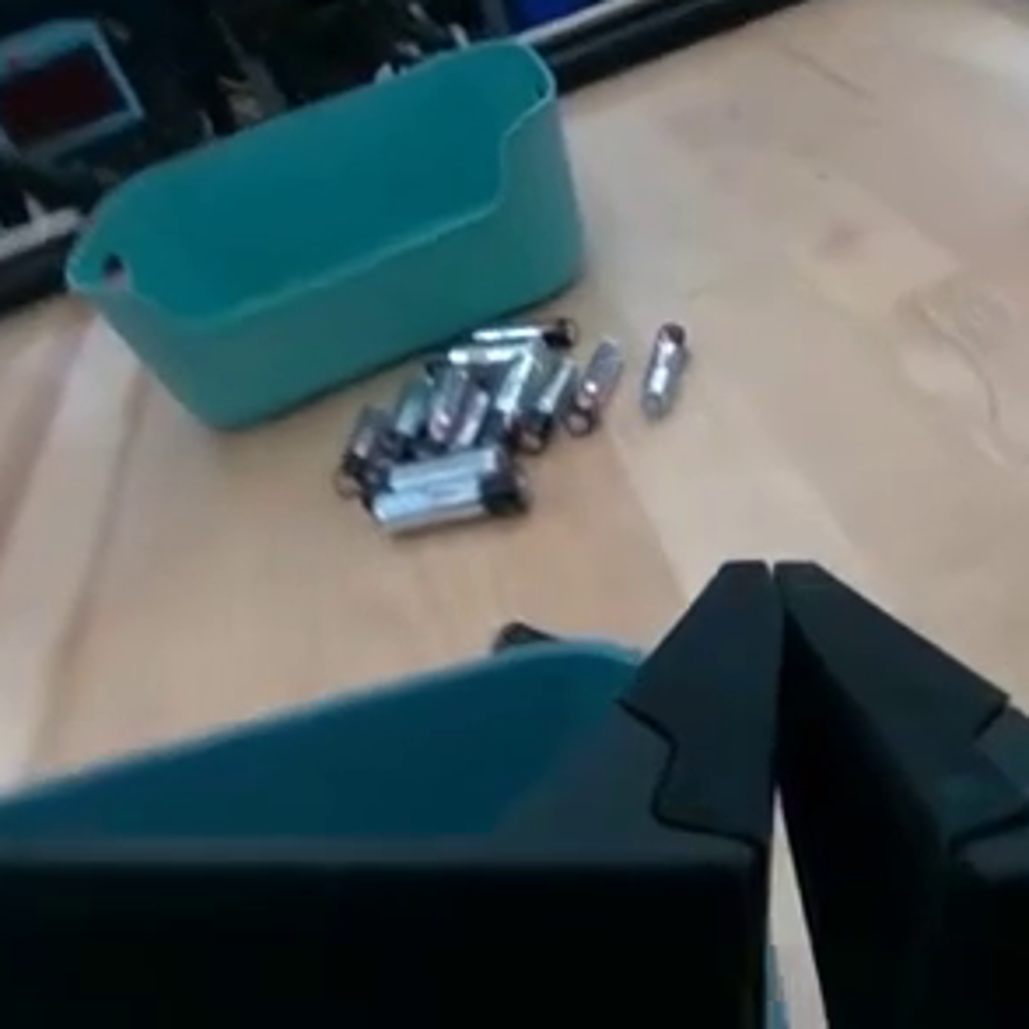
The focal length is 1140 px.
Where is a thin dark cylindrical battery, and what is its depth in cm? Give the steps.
Location: (470, 498)
Opposite edges: (376, 515), (525, 490)
Size in pixels = sqrt((525 - 376)^2 + (515 - 490)^2) = 151 px
Actual size: about 5.1 cm
Distance = focal length * actual size / size in pixels = 1140 * 5.1 / 151 = 38.5 cm
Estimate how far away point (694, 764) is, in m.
0.066
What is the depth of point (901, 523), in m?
0.304
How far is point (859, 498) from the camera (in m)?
0.317
